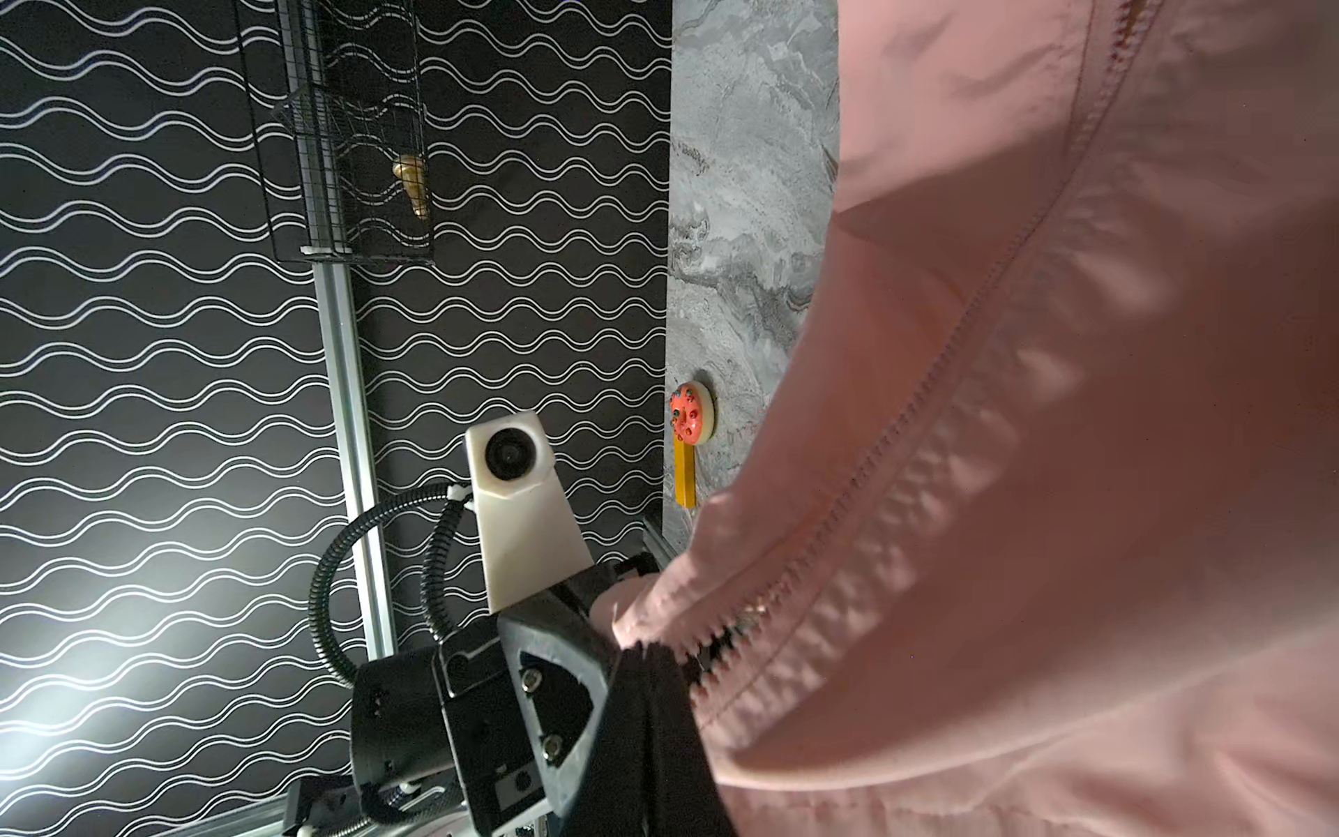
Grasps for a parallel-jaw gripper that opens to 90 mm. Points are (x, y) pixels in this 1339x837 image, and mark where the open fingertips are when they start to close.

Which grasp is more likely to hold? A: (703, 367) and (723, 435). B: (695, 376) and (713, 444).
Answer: B

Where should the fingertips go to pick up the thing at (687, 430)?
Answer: [[699, 451], [702, 372]]

